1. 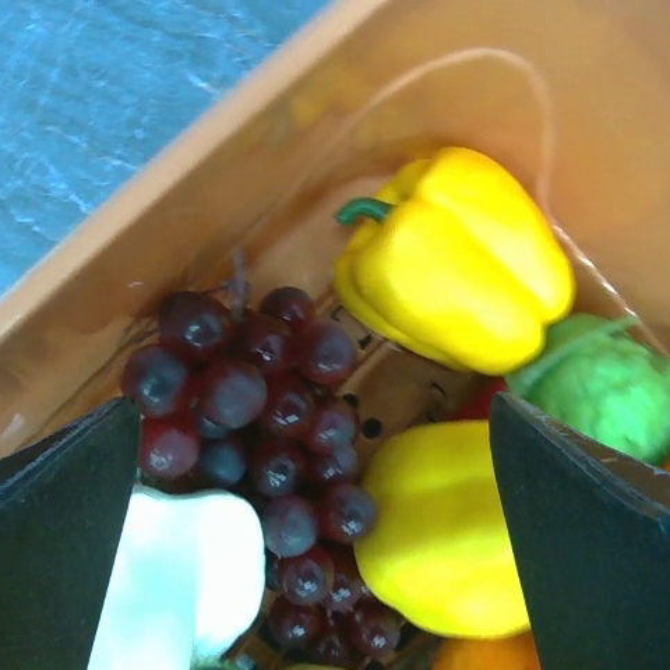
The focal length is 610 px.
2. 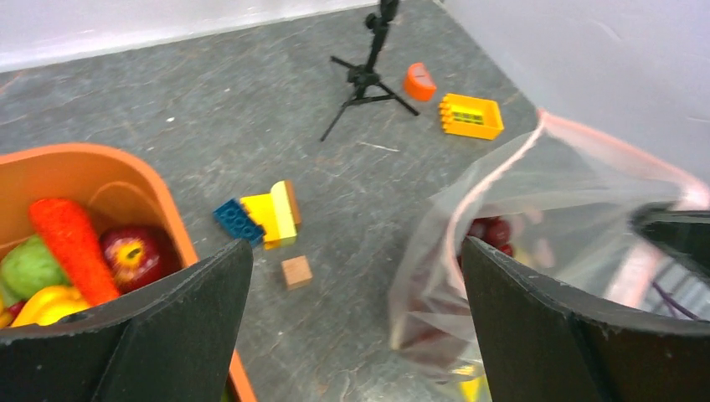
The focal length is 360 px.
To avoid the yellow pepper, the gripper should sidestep right.
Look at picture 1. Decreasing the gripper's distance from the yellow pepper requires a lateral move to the right.
